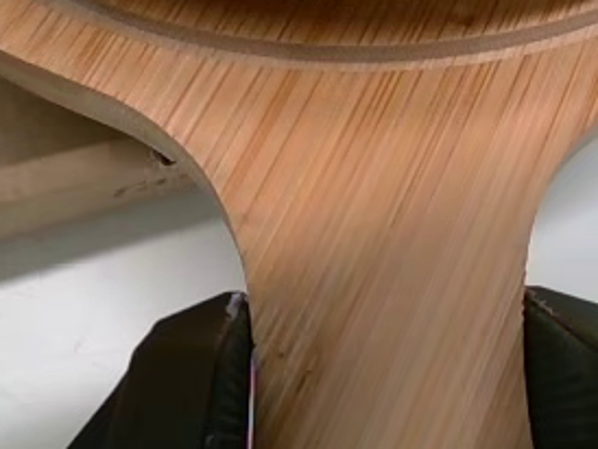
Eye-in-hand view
**Next, the distance between the point at (489, 341) and the point at (321, 236). I need it in cm.**
2.2 centimeters.

**Depth to the point at (68, 310), please. I need it in cm.**
16.5 centimeters.

**Depth to the point at (365, 201), please. I need it in cm.**
9.8 centimeters.

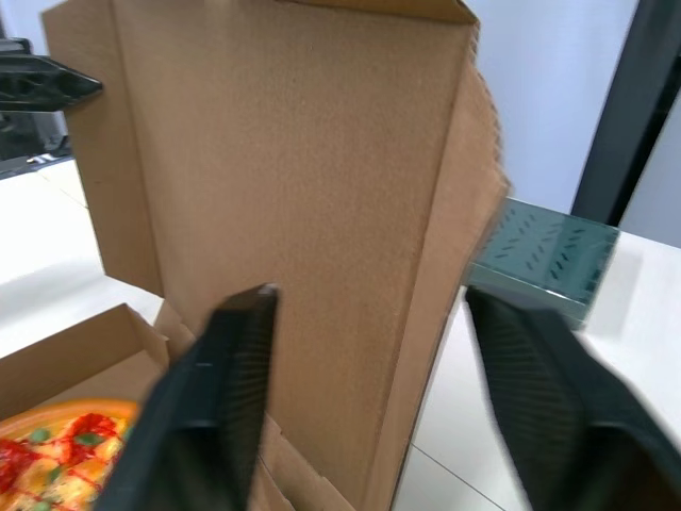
**Next, the distance between the point at (372, 176) and the point at (261, 302). I need it in cm.**
5.6 centimeters.

**Depth to the point at (254, 306), please. I need it in cm.**
8.2 centimeters.

**Depth to the point at (372, 176), please. I need it in cm.**
12.2 centimeters.

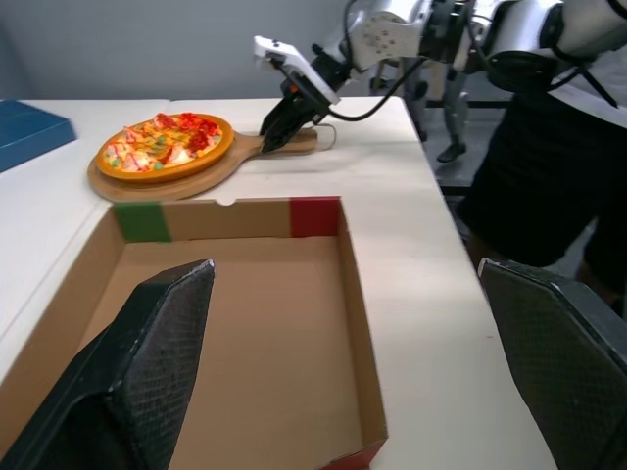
**Next, the distance between the point at (409, 260) and the point at (468, 289). I need it in cm.**
5.7 centimeters.

**Depth to the point at (200, 161), please. I need it in cm.**
44.1 centimeters.

**Depth to the point at (128, 141), please. I need it in cm.**
46.8 centimeters.

